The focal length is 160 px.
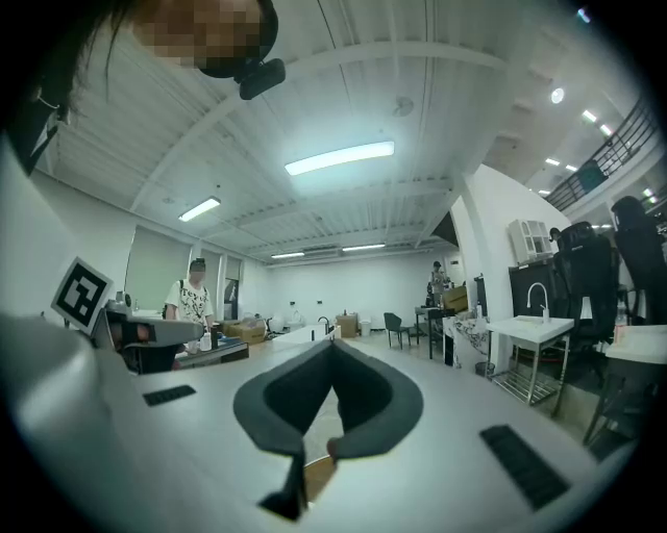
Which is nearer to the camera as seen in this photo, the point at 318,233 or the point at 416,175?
the point at 416,175

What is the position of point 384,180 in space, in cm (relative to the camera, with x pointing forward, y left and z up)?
(216.9, -79.7, 128.7)

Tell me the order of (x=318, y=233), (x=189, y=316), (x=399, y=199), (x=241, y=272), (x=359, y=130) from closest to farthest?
(x=189, y=316) → (x=359, y=130) → (x=399, y=199) → (x=318, y=233) → (x=241, y=272)

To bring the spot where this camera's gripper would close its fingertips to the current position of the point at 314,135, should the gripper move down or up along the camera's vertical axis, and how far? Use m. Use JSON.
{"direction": "up", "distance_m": 1.444}

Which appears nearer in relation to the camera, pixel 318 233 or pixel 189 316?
pixel 189 316

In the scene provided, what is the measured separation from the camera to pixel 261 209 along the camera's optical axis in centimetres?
273.3

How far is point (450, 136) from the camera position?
126.5cm

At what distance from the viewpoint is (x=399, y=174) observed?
2.02m

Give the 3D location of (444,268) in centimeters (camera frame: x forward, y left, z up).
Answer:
(425.6, -348.8, -11.0)

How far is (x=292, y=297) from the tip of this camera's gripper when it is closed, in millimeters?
5389

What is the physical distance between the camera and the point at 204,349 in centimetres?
92.3

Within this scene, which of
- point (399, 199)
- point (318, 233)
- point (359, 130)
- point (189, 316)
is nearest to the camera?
point (189, 316)

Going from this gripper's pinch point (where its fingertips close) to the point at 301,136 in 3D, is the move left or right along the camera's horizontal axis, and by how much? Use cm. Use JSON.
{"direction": "left", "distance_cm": 31.9}

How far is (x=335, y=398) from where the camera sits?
1.42 m

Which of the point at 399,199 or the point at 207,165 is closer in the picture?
the point at 207,165

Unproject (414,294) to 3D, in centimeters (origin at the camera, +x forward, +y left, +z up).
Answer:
(434.3, -246.6, -88.7)

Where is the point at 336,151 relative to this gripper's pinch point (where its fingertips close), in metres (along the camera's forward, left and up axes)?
(1.191, -0.047, 1.126)

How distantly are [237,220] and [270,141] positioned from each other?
6.717 ft

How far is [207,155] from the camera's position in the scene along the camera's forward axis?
54.42 inches

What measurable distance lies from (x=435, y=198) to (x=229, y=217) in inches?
158.69

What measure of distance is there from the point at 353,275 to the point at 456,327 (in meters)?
3.56

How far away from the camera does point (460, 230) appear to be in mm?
2206

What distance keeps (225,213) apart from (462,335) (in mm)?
4195

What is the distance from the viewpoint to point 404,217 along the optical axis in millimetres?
3220

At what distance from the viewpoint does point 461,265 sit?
404.1cm

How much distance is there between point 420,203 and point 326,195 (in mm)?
1813

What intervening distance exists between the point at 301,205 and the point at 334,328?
7.491ft
